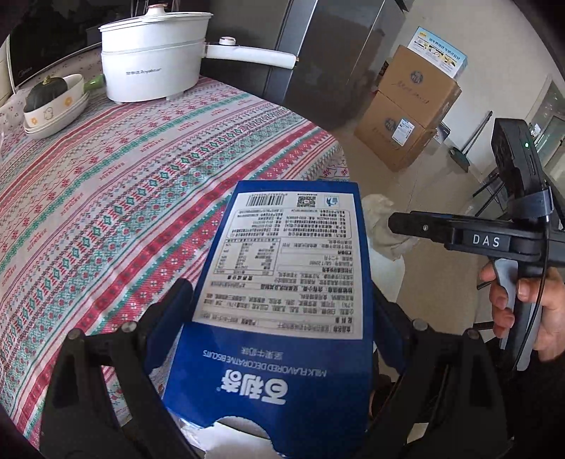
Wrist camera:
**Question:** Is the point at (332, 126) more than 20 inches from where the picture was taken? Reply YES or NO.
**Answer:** YES.

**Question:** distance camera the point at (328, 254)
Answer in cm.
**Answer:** It's about 10.8 centimetres away.

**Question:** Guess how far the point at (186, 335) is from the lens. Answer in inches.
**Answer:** Around 3.5 inches.

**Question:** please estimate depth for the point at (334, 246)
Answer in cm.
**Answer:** 11.0 centimetres, roughly.

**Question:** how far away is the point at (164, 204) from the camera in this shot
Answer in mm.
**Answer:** 217 millimetres, roughly.

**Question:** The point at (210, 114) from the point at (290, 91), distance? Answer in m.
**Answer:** Around 0.278 metres.

